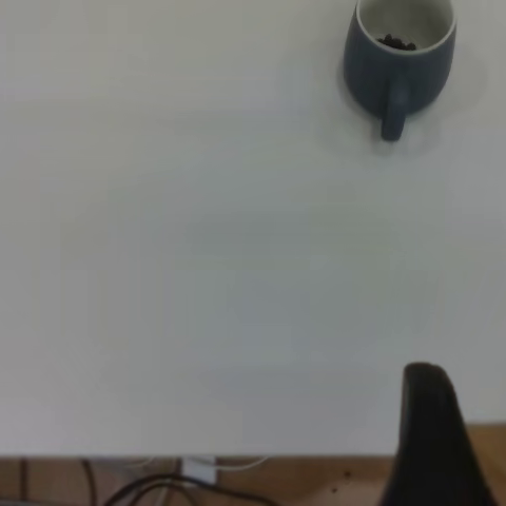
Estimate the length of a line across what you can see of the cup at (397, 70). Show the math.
True size ≈ 8.5 cm
Endpoints: (344, 70), (449, 70)
Size in the image = 449 − 344 = 105 px
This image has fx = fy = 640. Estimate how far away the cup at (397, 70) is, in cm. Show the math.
Depth = focal length × true size ÷ size in the image = 640 × 8.5 ÷ 105 = 51.8 cm
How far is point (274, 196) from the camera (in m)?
0.515
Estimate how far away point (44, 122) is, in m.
0.534
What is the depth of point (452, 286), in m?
0.491
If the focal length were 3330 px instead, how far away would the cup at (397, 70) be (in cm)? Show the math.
Depth = focal length × true size ÷ size in the image = 3330 × 8.5 ÷ 105 = 269.6 cm
